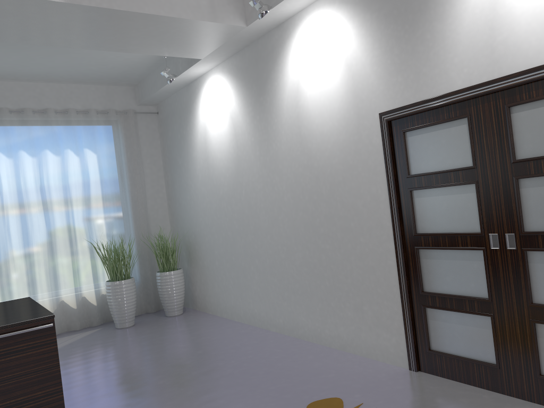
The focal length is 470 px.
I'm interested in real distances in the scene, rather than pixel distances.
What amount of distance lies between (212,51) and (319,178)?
6.58ft

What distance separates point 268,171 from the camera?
5.10 metres

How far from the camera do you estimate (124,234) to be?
7008 mm

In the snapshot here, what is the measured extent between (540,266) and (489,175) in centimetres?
64

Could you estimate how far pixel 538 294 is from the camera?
2907 millimetres

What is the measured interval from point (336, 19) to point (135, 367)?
376cm

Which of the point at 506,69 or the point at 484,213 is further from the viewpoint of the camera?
the point at 484,213

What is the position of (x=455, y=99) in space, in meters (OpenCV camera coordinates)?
(1.24, -0.71, 3.18)

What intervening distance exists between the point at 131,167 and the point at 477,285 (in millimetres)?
5413

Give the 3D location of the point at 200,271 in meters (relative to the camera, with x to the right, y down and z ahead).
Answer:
(-1.03, 0.97, 6.76)

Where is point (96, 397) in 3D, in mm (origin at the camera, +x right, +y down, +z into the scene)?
(-1478, 1631, 3979)

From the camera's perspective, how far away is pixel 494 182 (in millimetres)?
3050

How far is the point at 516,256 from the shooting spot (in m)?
2.98

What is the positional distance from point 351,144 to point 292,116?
859 mm

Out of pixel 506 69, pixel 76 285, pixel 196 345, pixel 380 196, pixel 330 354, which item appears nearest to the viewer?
pixel 506 69

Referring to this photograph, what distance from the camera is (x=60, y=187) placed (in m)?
6.55

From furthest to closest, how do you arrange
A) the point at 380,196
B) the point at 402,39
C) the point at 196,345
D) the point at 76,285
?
the point at 76,285 → the point at 196,345 → the point at 380,196 → the point at 402,39

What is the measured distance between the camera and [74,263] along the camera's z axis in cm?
662

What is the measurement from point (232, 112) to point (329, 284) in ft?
7.83

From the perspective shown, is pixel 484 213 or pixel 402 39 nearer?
pixel 484 213

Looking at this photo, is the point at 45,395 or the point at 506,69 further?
the point at 45,395

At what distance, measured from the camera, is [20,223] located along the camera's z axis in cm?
623

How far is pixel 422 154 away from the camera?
350 cm
